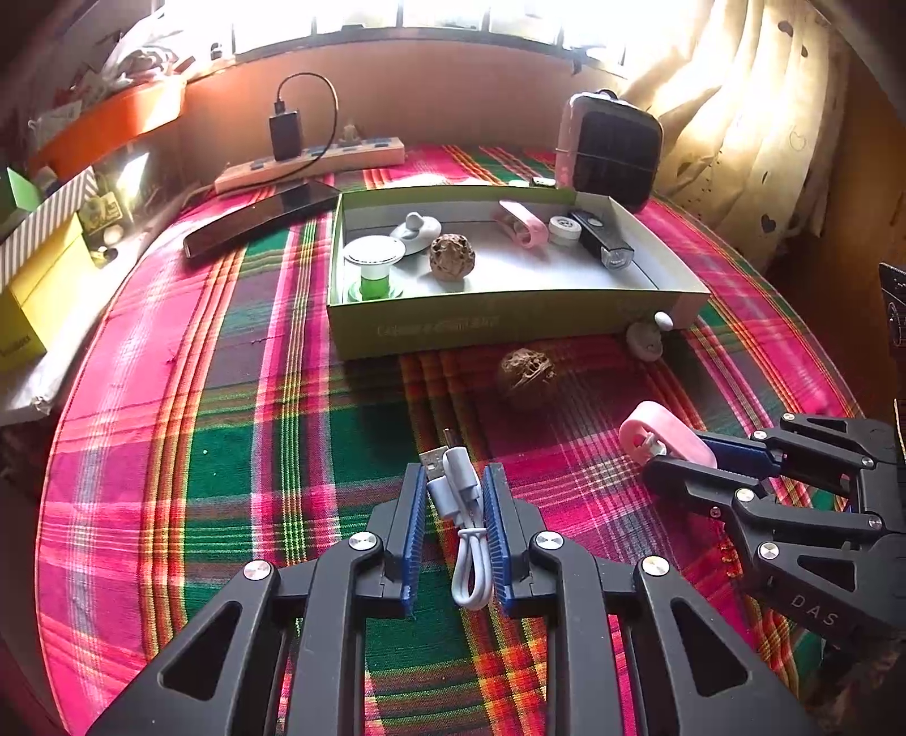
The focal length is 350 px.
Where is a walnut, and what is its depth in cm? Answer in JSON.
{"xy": [451, 256], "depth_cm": 19.9}
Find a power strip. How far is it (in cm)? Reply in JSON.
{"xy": [311, 163], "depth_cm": 34.5}
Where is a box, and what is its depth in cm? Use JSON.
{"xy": [510, 323], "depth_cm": 17.4}
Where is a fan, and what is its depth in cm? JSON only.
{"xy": [608, 150], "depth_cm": 27.5}
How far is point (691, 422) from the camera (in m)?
0.17
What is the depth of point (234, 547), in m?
0.11
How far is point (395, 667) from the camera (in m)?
0.09
